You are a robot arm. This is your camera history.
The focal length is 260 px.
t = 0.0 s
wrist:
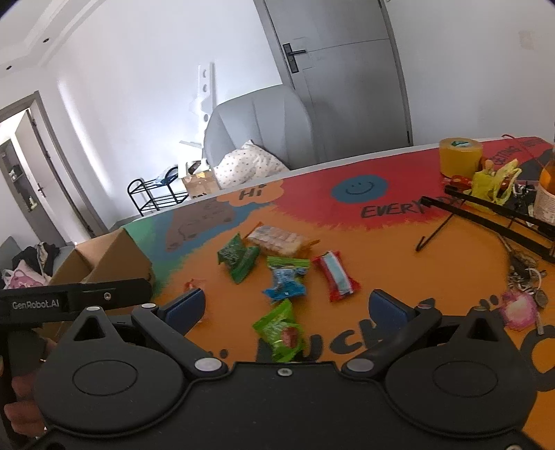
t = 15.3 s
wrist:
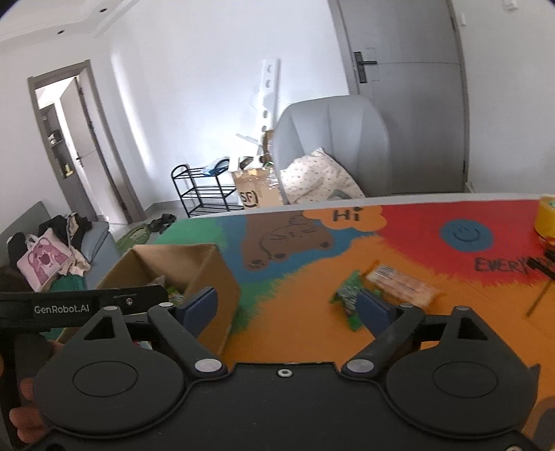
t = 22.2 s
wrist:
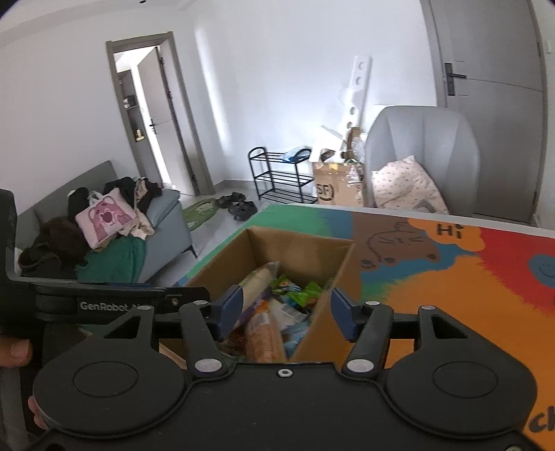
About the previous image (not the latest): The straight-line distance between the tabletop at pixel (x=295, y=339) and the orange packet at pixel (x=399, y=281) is 5.5 inches.
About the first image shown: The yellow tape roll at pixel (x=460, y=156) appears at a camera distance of 12.9 inches.
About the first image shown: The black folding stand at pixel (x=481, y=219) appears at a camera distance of 10.0 inches.
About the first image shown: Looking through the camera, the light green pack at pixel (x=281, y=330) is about 8.6 inches away.
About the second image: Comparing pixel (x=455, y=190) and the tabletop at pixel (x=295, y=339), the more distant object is pixel (x=455, y=190).
